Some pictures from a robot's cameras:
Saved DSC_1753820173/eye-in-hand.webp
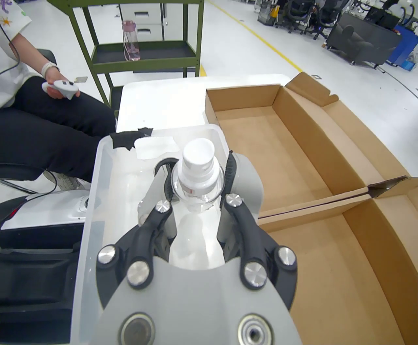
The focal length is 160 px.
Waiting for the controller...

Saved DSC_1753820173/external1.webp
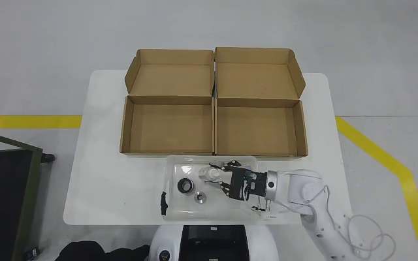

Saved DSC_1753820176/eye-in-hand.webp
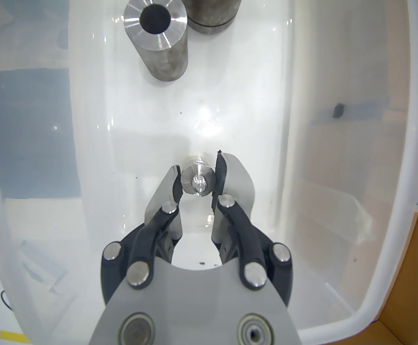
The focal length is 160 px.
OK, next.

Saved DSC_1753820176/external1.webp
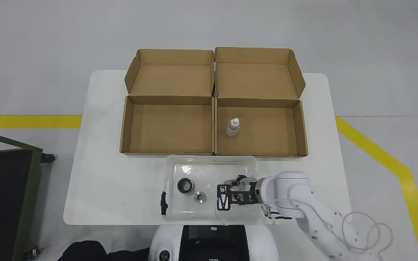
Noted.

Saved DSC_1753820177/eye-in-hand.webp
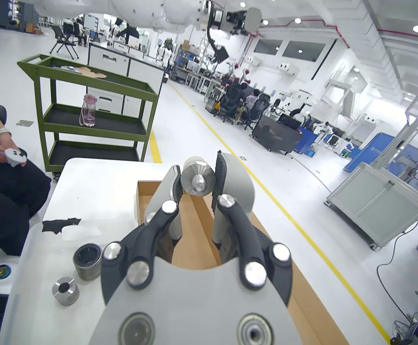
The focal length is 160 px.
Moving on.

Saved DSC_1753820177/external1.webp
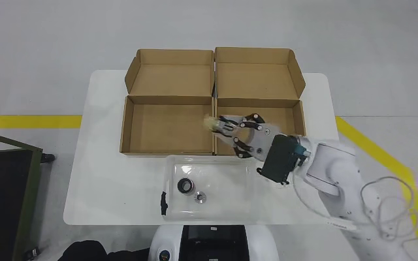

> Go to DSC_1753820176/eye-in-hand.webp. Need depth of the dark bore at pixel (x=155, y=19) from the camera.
3.5 inches
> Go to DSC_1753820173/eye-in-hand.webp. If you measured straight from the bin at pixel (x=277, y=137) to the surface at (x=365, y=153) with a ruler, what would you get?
9.9 inches
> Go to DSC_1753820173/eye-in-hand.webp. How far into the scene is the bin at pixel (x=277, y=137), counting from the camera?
15.1 inches
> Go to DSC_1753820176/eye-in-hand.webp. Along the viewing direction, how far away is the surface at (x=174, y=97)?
5.6 inches
